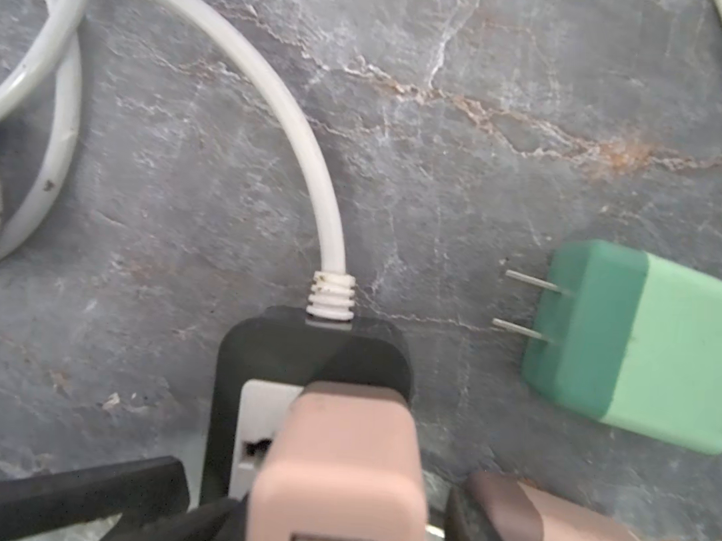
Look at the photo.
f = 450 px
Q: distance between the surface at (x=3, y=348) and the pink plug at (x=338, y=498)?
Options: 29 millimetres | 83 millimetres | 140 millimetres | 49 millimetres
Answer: 140 millimetres
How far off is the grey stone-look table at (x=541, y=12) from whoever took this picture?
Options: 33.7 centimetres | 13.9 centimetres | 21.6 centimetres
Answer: 13.9 centimetres
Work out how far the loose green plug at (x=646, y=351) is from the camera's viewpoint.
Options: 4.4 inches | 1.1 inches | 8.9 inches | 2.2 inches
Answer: 4.4 inches
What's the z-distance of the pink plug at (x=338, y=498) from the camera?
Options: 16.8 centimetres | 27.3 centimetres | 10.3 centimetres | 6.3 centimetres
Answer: 6.3 centimetres
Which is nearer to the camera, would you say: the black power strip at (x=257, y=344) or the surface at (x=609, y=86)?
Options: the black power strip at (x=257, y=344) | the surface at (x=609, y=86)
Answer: the black power strip at (x=257, y=344)
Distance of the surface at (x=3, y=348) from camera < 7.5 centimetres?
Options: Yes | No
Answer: No
